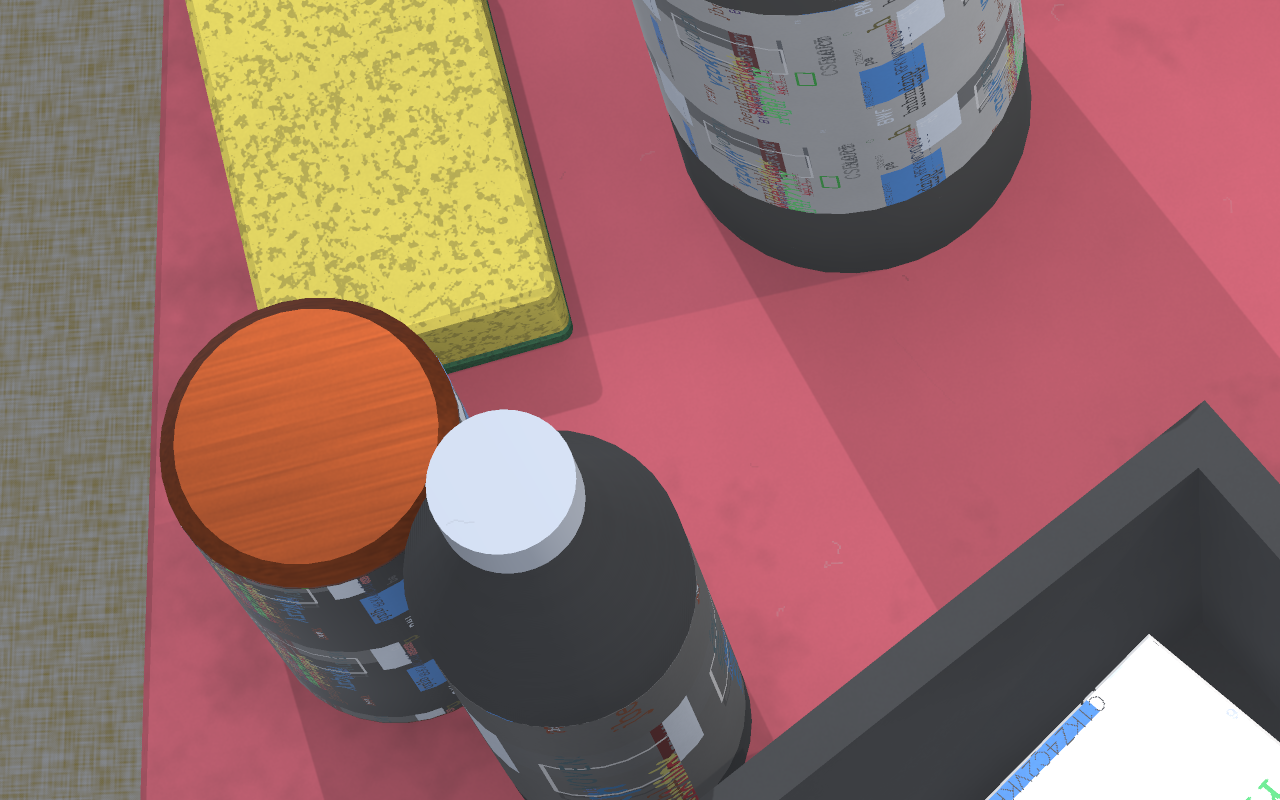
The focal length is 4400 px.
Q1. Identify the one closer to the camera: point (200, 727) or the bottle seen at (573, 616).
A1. the bottle seen at (573, 616)

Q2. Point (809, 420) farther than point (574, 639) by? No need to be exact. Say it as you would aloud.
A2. one hundred sixty-five millimetres

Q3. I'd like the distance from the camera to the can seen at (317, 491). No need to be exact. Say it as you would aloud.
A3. nine hundred forty millimetres

